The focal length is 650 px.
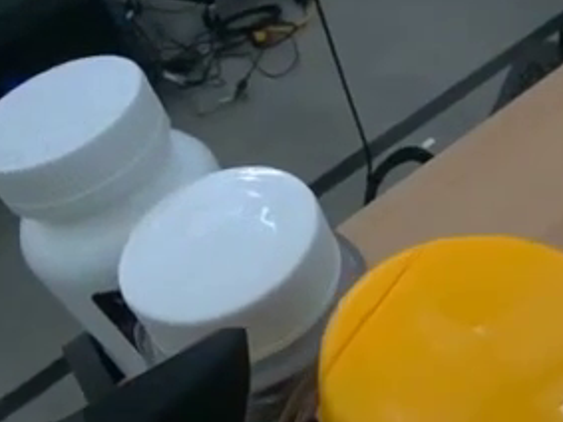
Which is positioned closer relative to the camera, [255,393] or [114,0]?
[255,393]

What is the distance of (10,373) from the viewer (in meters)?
1.82

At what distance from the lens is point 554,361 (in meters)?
0.07

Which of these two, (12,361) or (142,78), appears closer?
(142,78)

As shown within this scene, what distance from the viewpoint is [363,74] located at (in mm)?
2270

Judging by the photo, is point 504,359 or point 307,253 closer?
point 504,359

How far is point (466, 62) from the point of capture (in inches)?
83.45

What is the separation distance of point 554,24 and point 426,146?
2.301ft

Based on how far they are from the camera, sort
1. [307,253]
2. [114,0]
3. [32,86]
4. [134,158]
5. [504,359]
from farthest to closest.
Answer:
[114,0]
[32,86]
[134,158]
[307,253]
[504,359]

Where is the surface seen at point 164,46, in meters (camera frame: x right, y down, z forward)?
(-0.467, -0.670, 2.781)

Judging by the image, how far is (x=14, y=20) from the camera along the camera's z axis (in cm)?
213.1

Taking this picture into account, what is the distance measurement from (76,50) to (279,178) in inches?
88.89

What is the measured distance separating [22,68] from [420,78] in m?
1.28

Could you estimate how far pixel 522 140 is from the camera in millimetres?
309

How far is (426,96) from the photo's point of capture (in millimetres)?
2056

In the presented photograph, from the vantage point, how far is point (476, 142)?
319 mm

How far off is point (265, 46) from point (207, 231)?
256.1cm

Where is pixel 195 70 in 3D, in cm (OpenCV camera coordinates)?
(-31.8, -53.9, 260.0)

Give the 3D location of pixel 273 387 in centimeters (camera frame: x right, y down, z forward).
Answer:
(-0.1, 3.8, 13.7)

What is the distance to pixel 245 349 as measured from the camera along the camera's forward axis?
10.5 centimetres

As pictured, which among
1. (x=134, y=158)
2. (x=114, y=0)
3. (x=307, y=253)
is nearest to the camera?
(x=307, y=253)

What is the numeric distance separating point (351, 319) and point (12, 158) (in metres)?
0.12
